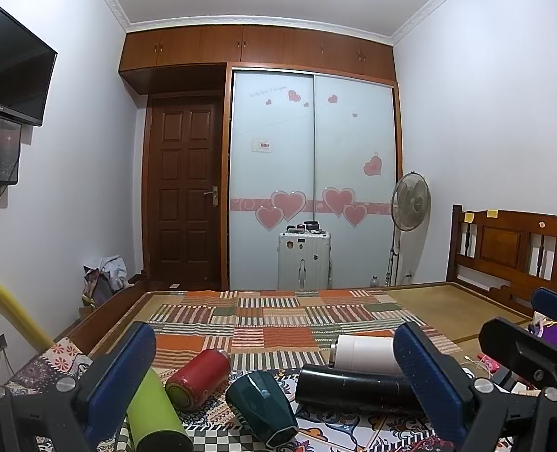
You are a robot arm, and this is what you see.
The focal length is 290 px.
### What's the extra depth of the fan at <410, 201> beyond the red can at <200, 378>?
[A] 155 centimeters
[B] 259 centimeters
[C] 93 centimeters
A

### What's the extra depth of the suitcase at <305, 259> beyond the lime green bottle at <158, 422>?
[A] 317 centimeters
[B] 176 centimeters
B

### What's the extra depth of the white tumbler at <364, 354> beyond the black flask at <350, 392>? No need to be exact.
6 centimeters

